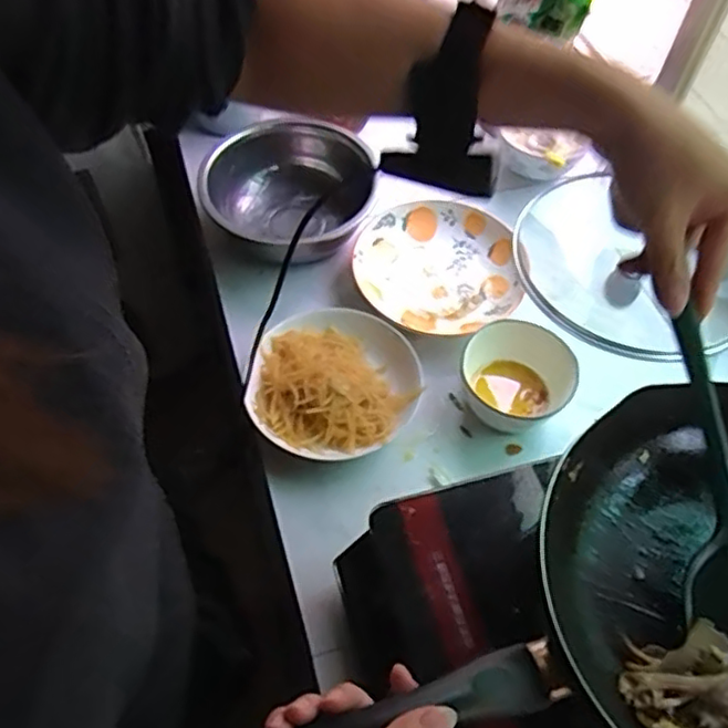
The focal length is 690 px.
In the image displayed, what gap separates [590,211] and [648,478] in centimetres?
41.0

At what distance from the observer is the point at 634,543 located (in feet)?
1.649

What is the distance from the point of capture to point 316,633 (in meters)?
0.611

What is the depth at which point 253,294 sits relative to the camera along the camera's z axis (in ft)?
2.627

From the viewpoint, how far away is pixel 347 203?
868 millimetres

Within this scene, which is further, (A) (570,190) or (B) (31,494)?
(A) (570,190)

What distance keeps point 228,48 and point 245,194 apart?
0.509 m

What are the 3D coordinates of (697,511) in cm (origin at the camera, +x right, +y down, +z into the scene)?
(24.7, 11.0, 51.5)

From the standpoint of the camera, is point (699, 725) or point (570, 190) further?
point (570, 190)

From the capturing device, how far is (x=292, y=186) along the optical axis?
87.0 centimetres

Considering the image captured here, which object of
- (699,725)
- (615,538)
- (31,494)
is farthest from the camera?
(615,538)

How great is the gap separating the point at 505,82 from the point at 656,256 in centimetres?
12.9

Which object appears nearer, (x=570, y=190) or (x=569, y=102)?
(x=569, y=102)

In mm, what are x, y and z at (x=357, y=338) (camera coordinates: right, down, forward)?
(-7, -28, 758)

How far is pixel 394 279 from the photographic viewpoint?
0.827 metres

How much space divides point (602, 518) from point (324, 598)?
0.261 metres

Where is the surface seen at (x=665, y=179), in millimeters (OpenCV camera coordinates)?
(158, -96, 365)

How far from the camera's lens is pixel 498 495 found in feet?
1.840

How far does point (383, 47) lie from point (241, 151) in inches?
20.00

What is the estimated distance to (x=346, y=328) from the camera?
2.496 ft

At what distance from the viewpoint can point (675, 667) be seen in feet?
1.426

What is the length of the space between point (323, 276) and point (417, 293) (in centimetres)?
11.3

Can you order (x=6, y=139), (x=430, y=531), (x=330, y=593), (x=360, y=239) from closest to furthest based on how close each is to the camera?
(x=6, y=139)
(x=430, y=531)
(x=330, y=593)
(x=360, y=239)
